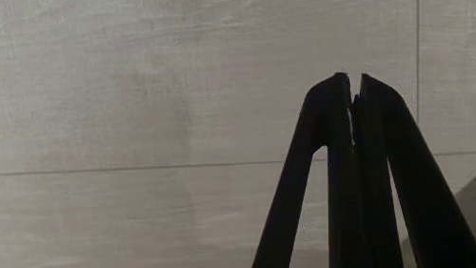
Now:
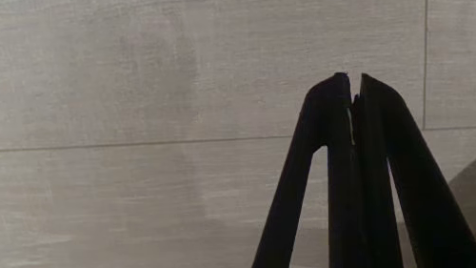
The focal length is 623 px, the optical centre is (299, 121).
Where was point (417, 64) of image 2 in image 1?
[410, 92]
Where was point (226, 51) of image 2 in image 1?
[231, 79]
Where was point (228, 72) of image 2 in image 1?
[232, 99]
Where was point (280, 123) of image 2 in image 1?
[281, 148]
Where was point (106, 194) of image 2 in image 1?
[113, 216]
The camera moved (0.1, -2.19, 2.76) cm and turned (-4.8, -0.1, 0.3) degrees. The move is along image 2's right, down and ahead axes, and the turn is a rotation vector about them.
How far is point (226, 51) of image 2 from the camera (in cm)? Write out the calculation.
Same point in image 1: (231, 79)
Lens distortion: small
Corrected for the turn = (231, 79) rotated by (4.8, 0.1, -0.3) degrees = (231, 27)
Shift in y = 27 - 51 = -24 px
Pixels from centre = 27 - 121 = -94 px
Depth = (focal length × move down - pixels from centre × move ahead) / shift = (623 × (-2.19) - (-94) × 2.76) / (-24) = (-1364.37 - (-259.44)) / (-24) = -1104.93 / (-24) = 46.0 cm
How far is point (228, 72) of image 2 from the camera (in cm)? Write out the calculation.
Same point in image 1: (232, 99)
Lens distortion: small
Corrected for the turn = (232, 99) rotated by (4.8, 0.1, -0.3) degrees = (232, 47)
Shift in y = 47 - 72 = -25 px
Pixels from centre = 47 - 121 = -74 px
Depth = (focal length × move down - pixels from centre × move ahead) / shift = (623 × (-2.19) - (-74) × 2.76) / (-25) = (-1364.37 - (-204.24)) / (-25) = -1160.13 / (-25) = 46.4 cm
